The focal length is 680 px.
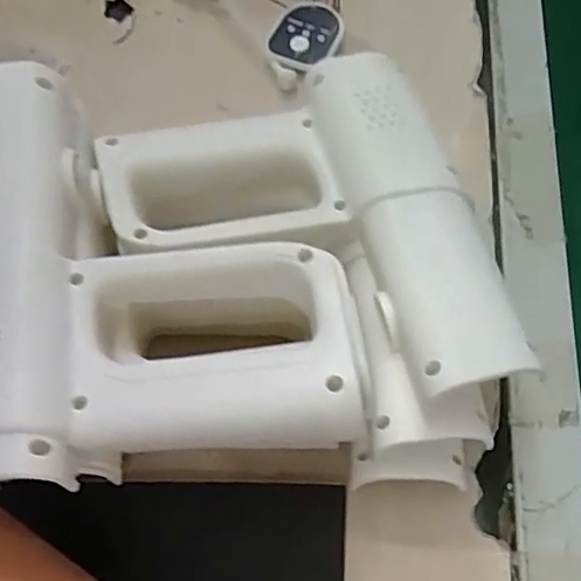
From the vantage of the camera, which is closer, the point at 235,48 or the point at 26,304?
the point at 26,304

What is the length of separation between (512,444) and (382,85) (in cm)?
20.5

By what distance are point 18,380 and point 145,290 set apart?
66 millimetres

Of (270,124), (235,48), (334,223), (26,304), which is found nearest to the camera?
(26,304)

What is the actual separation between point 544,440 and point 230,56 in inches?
14.19

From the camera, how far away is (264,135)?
39.2 centimetres

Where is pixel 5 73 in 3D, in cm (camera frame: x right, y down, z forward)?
(-13.4, -10.0, 35.8)

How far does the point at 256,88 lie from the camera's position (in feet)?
1.721

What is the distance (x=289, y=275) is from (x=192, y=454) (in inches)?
4.67

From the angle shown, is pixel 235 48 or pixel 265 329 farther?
pixel 235 48

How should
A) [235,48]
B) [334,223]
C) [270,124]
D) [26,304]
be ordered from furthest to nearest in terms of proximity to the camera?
[235,48], [270,124], [334,223], [26,304]

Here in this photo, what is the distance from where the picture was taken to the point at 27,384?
27.8cm

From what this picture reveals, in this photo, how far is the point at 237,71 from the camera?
53.3cm

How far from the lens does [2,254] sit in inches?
12.42

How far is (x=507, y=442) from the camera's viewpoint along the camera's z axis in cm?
35.1

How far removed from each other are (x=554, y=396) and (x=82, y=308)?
25.3 cm

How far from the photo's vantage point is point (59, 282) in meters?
0.311

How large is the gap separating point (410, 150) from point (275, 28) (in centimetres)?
23.7

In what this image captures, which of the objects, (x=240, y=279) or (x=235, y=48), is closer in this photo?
(x=240, y=279)

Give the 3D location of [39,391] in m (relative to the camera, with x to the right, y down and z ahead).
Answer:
(-0.098, 0.041, 0.277)

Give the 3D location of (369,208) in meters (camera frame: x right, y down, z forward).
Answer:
(0.041, -0.039, 0.348)

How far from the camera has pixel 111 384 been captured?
0.288m

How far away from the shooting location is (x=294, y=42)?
0.519 metres
